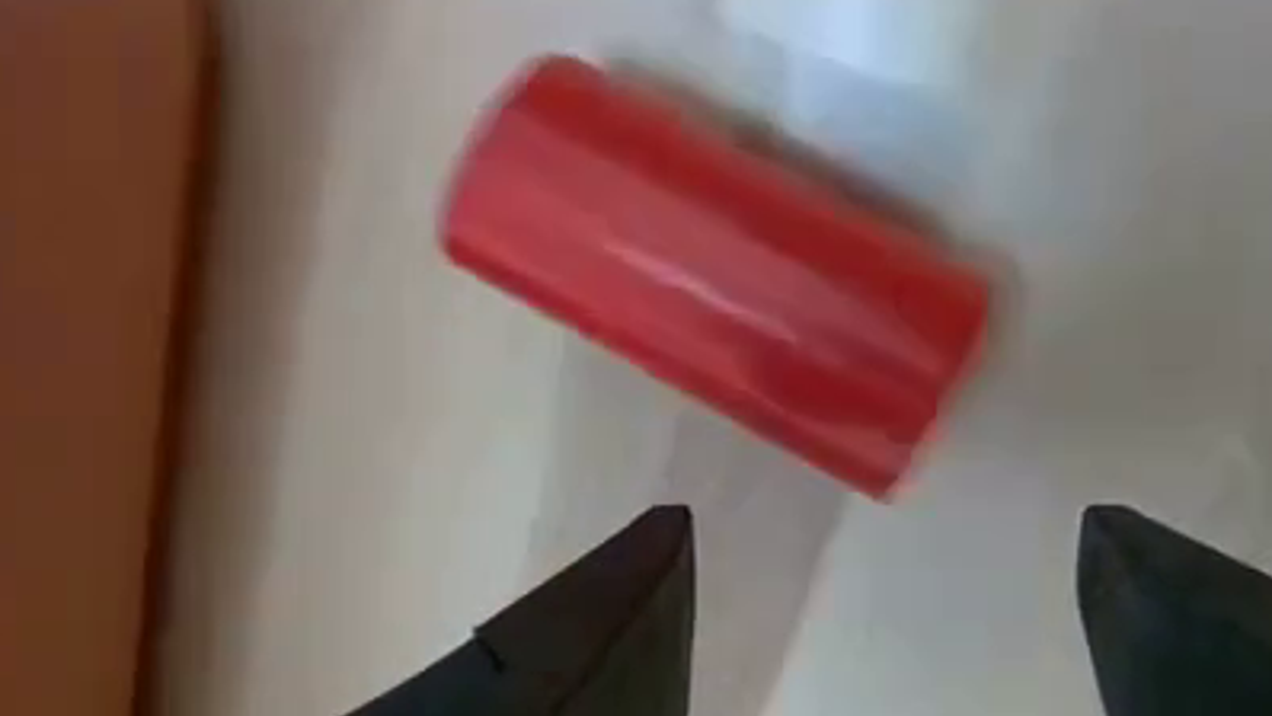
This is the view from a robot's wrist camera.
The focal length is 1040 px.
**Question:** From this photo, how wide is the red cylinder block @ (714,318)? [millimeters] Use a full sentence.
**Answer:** From the image, the width of the red cylinder block @ (714,318) is estimated at 28 millimetres.

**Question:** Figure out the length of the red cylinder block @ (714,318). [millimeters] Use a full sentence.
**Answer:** The span of the red cylinder block @ (714,318) along its longest direction is 59 millimetres.

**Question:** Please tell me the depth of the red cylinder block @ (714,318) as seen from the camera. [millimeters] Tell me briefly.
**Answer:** The depth at the red cylinder block @ (714,318) is 112 millimetres.

